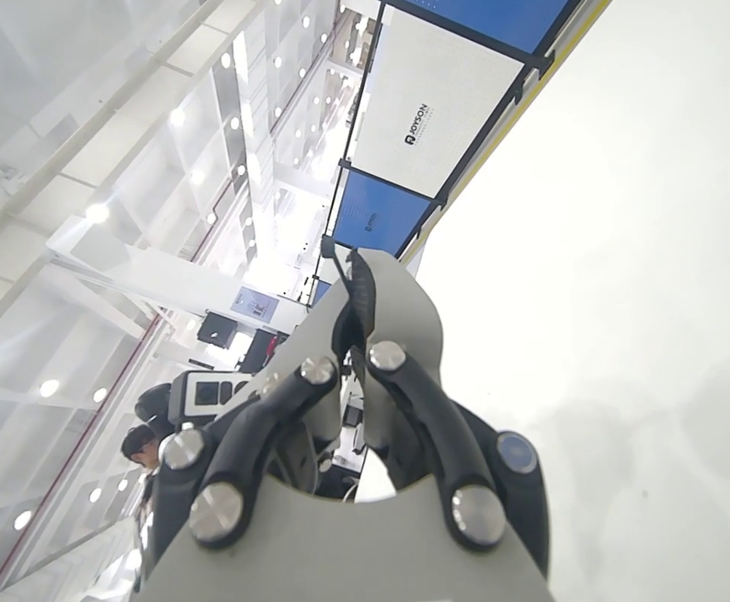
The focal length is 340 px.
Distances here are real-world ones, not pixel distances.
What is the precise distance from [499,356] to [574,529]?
13.9 cm

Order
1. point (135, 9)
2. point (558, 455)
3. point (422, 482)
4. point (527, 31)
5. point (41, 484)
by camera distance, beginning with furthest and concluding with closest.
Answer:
1. point (41, 484)
2. point (135, 9)
3. point (527, 31)
4. point (558, 455)
5. point (422, 482)

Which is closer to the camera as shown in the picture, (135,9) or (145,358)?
(135,9)

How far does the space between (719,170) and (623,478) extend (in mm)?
160

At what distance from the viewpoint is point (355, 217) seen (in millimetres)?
2923

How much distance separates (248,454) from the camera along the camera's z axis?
0.072m

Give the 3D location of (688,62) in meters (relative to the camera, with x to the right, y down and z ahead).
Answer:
(0.207, -0.153, 0.199)

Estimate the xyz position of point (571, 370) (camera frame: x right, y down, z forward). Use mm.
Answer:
(132, 44, 216)

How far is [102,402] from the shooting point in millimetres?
4895

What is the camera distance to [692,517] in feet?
0.440

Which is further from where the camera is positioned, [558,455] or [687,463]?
[558,455]

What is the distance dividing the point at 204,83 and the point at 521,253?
525.9 cm

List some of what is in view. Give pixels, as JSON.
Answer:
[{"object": "thin black zip tie", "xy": [328, 247]}]

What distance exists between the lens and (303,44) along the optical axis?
5474 millimetres

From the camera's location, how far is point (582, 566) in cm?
17.1

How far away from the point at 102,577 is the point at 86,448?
78.09 inches

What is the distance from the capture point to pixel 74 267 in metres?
3.384

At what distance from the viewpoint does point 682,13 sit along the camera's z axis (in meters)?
0.216
